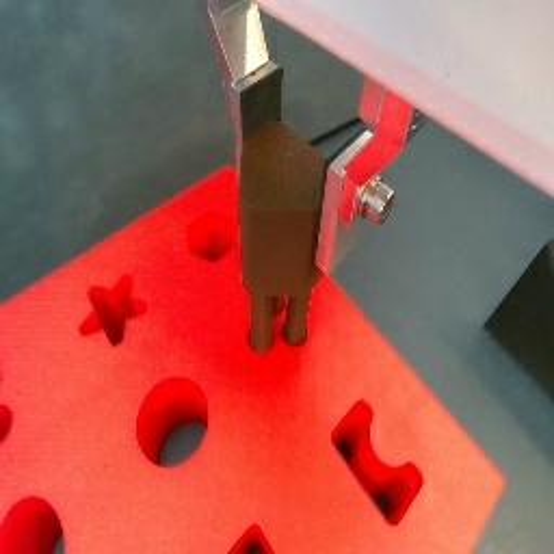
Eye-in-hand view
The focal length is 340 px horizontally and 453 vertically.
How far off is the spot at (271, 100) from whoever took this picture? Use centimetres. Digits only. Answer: 13.9
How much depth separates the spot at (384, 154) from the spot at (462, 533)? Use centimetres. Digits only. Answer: 4.9
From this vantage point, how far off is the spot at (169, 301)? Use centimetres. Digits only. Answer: 20.4
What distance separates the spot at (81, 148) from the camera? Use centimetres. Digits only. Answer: 26.2
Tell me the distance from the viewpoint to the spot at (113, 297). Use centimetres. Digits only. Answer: 21.0
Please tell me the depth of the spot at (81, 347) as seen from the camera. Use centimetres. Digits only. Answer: 18.7
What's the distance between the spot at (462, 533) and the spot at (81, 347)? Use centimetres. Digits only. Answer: 20.3
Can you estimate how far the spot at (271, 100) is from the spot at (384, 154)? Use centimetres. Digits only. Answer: 5.6
